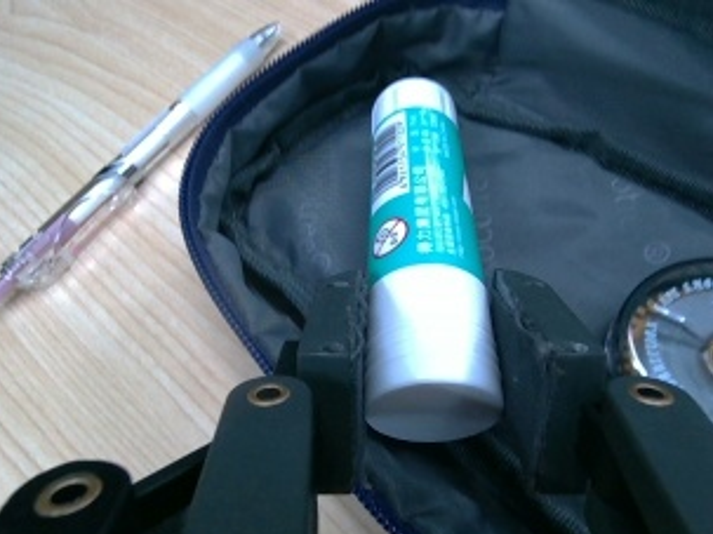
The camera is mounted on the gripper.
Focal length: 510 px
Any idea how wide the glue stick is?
0.8 inches

